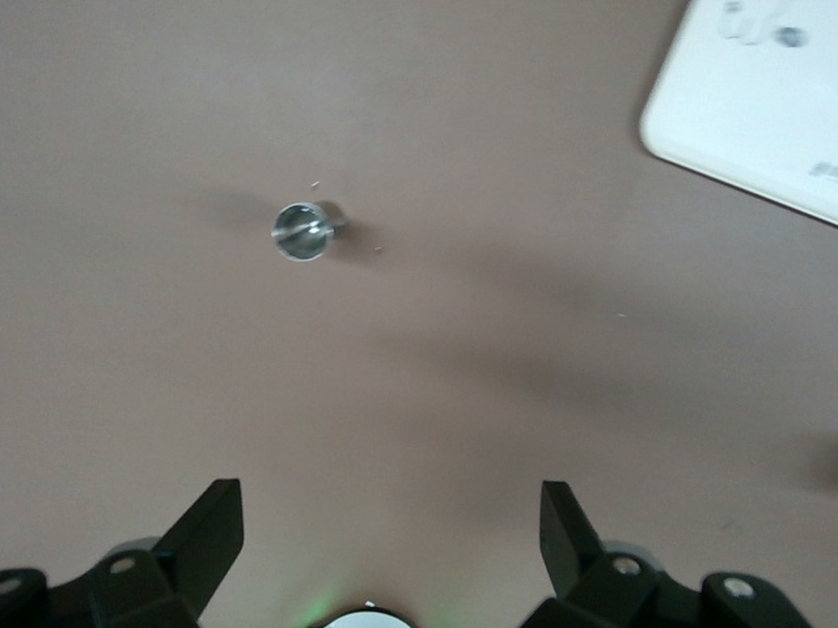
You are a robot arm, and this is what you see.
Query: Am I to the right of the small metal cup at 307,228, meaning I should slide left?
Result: Yep
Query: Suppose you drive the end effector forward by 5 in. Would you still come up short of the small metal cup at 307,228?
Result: Yep
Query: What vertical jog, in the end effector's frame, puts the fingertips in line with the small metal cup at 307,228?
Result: 4.6 in up
